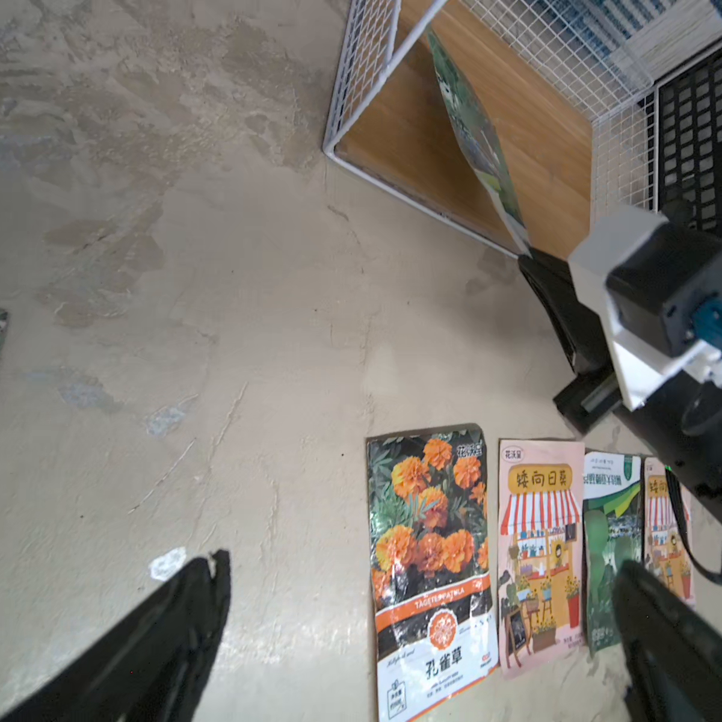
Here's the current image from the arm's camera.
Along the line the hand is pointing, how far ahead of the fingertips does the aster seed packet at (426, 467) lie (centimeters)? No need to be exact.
Approx. 17 cm.
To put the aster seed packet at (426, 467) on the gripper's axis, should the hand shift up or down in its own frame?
Down.
